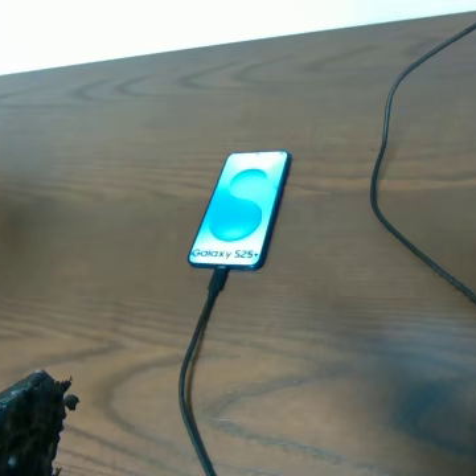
Fingertips to the phone at (x=230, y=243), what's the distance?
Close to 321 mm.
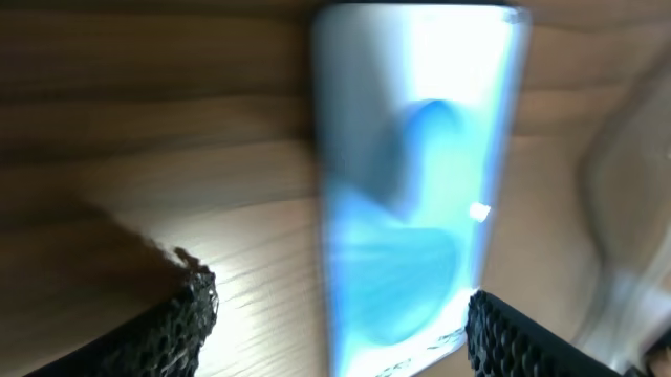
Fingertips to the phone at (x=417, y=62), what's the distance?
Close to 77 mm.
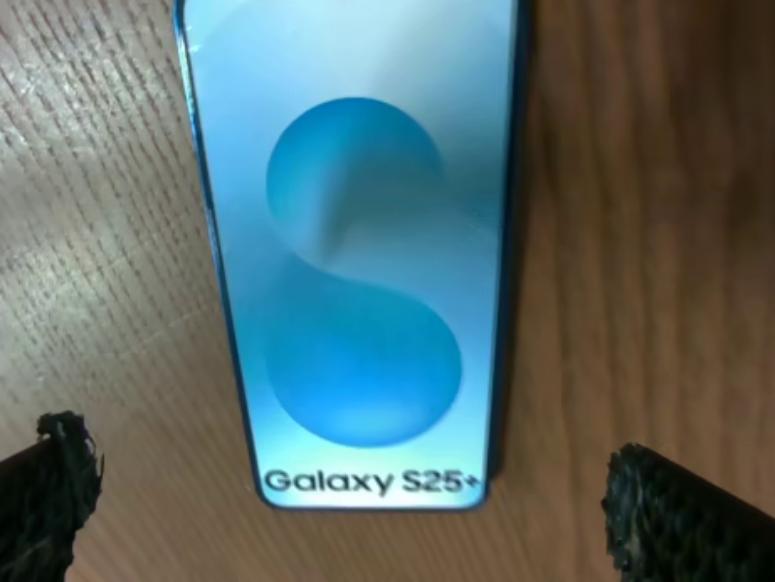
Fingertips to the phone at (x=352, y=71), what's the distance?
Close to 85 mm.
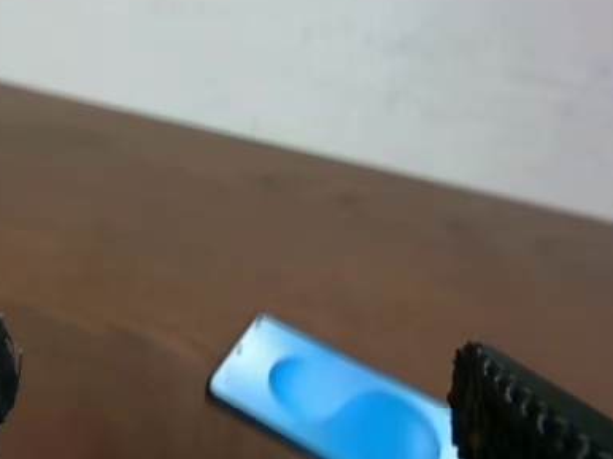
Fingertips to the phone at (x=348, y=415), what's the distance?
Close to 232 mm.
